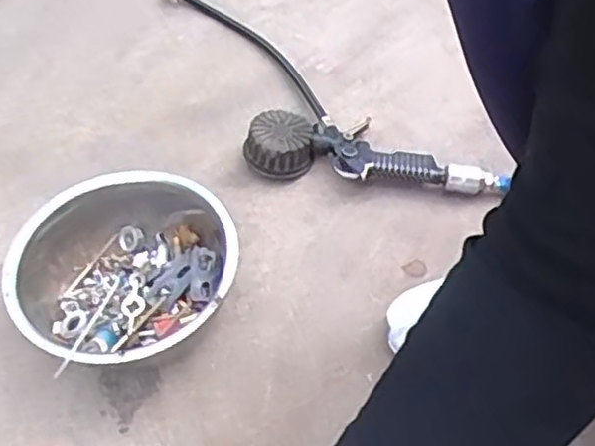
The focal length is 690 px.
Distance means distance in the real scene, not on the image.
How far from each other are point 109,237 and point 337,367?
0.236m

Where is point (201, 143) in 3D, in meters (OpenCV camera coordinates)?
(-0.104, -0.086, 0.743)

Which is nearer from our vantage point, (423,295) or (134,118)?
(423,295)

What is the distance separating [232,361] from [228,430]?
60 mm

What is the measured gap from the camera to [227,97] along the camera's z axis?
0.779 m

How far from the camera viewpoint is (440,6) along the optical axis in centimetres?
87.5

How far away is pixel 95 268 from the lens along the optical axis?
0.609m

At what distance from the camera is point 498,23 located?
0.982ft

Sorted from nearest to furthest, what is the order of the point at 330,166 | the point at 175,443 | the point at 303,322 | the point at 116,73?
the point at 175,443 < the point at 303,322 < the point at 330,166 < the point at 116,73

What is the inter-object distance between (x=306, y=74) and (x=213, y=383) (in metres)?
0.393

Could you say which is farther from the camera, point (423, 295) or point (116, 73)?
point (116, 73)

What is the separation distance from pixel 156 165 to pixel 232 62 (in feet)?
0.534

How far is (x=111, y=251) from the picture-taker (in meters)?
0.621

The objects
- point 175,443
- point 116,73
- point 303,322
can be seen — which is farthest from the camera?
point 116,73

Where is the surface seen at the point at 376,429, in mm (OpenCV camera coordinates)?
(40, 103, 340)

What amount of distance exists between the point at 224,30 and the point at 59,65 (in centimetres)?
19.9

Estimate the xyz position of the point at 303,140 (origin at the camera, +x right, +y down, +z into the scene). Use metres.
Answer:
(0.006, -0.084, 0.699)

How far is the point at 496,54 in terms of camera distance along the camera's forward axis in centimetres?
30.7

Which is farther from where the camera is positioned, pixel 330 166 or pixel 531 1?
pixel 330 166

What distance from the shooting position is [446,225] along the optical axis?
0.670 m

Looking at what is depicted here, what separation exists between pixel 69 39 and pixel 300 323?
0.470 metres

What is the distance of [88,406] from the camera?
1.844 ft

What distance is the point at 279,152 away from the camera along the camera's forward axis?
0.683m
